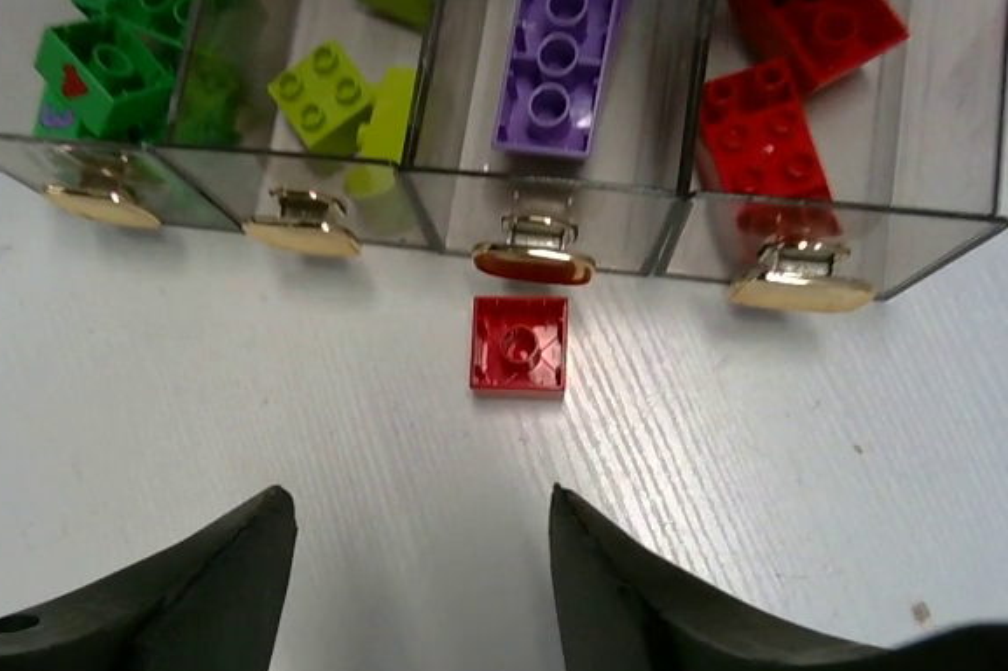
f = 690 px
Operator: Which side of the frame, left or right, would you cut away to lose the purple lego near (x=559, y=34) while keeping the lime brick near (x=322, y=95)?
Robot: right
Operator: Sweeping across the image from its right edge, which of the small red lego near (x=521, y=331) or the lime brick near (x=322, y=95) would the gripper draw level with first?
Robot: the small red lego
